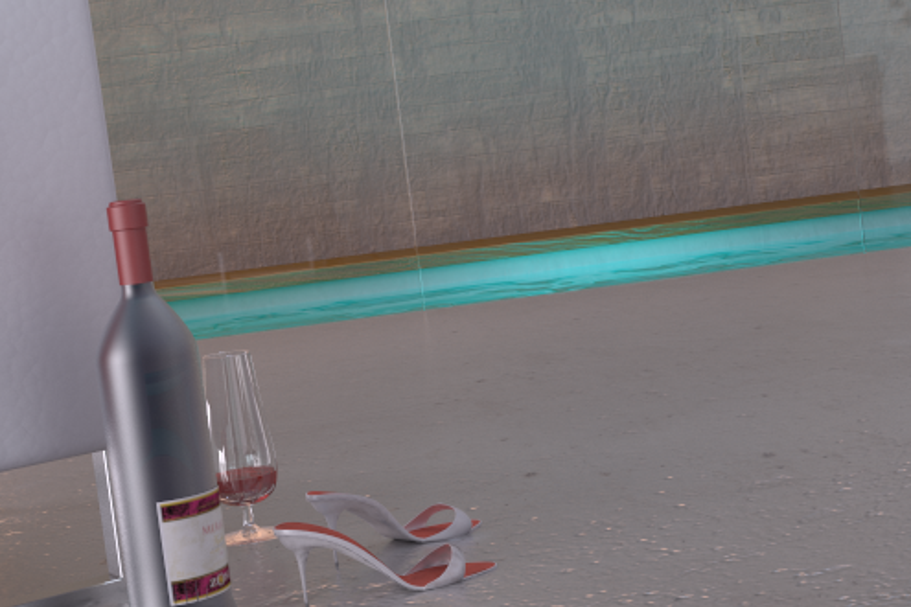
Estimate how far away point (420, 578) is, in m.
1.656
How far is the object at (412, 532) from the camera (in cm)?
189.1
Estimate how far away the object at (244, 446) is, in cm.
203.4
